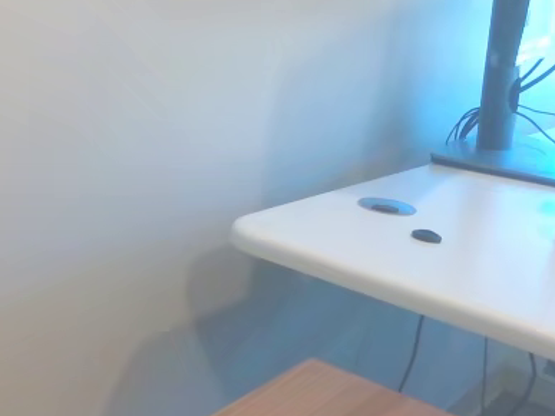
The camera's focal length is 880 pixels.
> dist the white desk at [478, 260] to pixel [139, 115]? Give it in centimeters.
Approx. 35.5 centimeters.
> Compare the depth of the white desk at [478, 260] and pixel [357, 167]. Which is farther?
Pixel [357, 167].
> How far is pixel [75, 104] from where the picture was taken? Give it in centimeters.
Approx. 76.0 centimeters.
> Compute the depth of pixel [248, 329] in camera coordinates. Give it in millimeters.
Approx. 1099 millimeters.
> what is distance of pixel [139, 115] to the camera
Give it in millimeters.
Approx. 833 millimeters.
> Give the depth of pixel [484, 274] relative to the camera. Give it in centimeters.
Approx. 82.4 centimeters.
